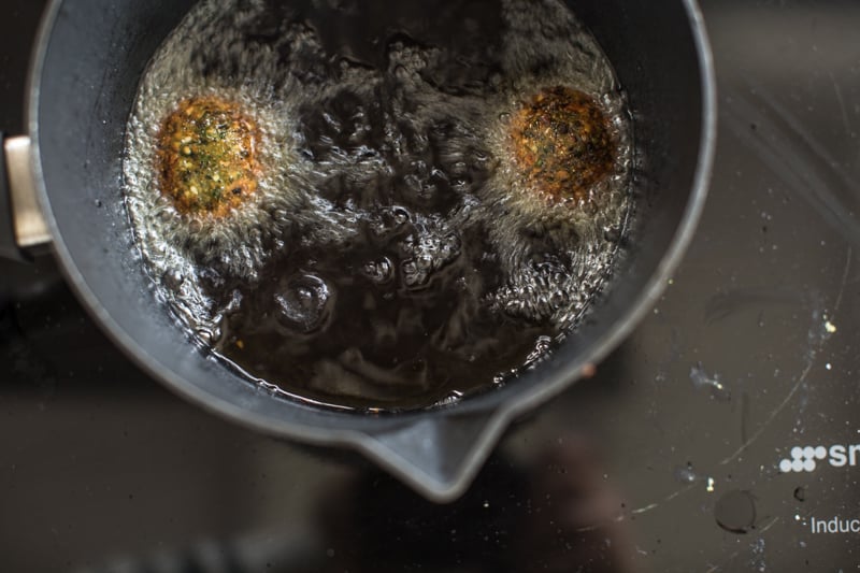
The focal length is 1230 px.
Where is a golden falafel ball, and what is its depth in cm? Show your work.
Position in the image: (209, 157)
Edge pixels: (208, 215), (209, 96)
Span in pixels = sqrt((209 - 208)^2 + (215 - 96)^2) = 119 px
Physical span: about 3.9 cm
Distance from the camera = focal length * physical span / span in pixels = 1230 * 3.9 / 119 = 40.3 cm
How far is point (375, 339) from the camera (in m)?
0.400
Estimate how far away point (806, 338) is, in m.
0.416
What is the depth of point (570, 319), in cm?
39.7
